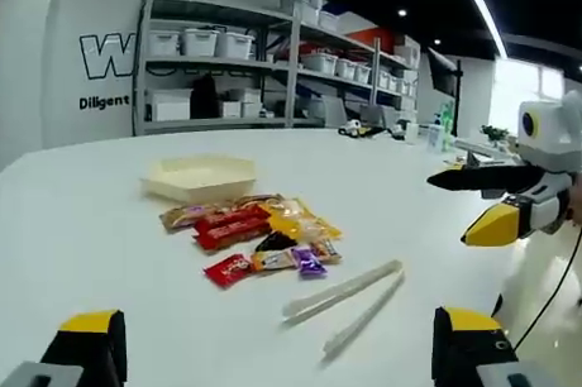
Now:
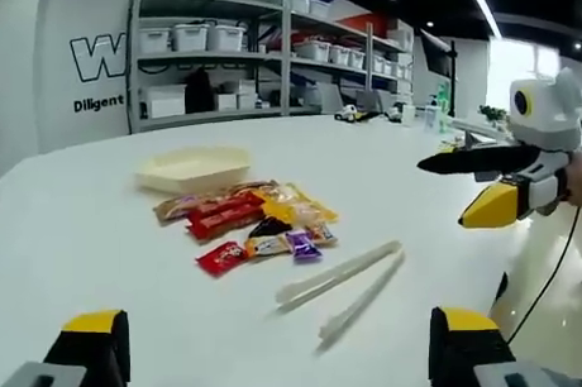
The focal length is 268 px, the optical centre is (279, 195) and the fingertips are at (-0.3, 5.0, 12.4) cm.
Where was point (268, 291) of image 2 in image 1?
[275, 305]
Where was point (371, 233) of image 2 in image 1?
[374, 251]
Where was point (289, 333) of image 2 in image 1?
[293, 346]
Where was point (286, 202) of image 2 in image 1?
[292, 217]
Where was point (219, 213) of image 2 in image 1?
[227, 224]
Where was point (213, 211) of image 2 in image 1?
[220, 223]
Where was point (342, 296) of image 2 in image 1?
[346, 313]
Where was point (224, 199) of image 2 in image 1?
[231, 210]
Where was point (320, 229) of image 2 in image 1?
[325, 246]
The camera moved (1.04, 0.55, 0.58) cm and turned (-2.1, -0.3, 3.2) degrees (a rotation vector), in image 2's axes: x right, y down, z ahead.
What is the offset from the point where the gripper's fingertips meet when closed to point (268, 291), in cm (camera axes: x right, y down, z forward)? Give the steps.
In image 1: (275, 305)
Lens distortion: small
With the camera's turn undone = (275, 305) rotated by (2.1, 0.3, -3.2) degrees = (282, 294)
Parallax in x = 282 - 268 = 14 px
Pixels from centre = 282 - 279 = 3 px
Depth = (focal length * move right - pixels from centre * move ahead) / parallax = (268 * 1.04 - 3 * 0.58) / 14 = (278.72 - 1.74) / 14 = 276.98 / 14 = 19.8 cm
Right of the camera ≈ -0.8 cm
Down from the camera ≈ 7.4 cm
Offset = (right, down, depth) - fingertips = (-0.8, 7.4, 19.8) - (-0.3, 5.0, 12.4) = (-0.5, 2.4, 7.4) cm
If I closed now, would that point be between the fingertips? no
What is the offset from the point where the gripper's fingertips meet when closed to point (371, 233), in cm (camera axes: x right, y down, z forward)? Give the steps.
In image 1: (374, 251)
Lens distortion: small
With the camera's turn undone = (374, 251) rotated by (2.1, 0.3, -3.2) degrees = (378, 236)
Parallax in x = 378 - 371 = 7 px, too small to triangulate
Depth ≈ 29.1 cm
Right of the camera ≈ 10.5 cm
Down from the camera ≈ 4.3 cm
Offset = (right, down, depth) - fingertips = (10.5, 4.3, 29.1) - (-0.3, 5.0, 12.4) = (10.8, -0.7, 16.7) cm
If I closed now, would that point be between the fingertips? no
